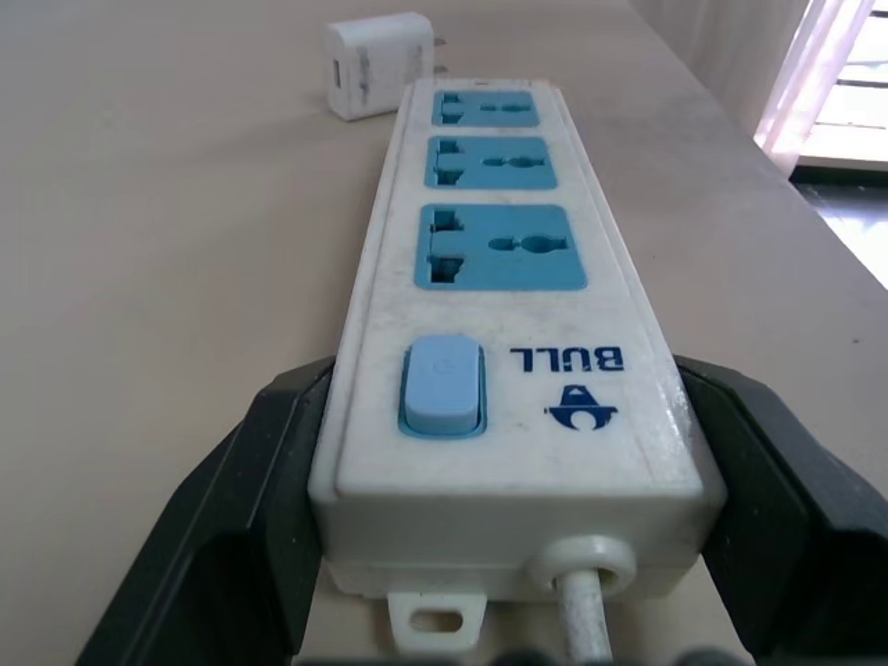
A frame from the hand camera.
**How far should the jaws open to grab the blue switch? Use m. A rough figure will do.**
Roughly 0.01 m.

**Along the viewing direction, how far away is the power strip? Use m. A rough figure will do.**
Estimated at 0.08 m.

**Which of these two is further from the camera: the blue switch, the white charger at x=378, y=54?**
The white charger, by depth.

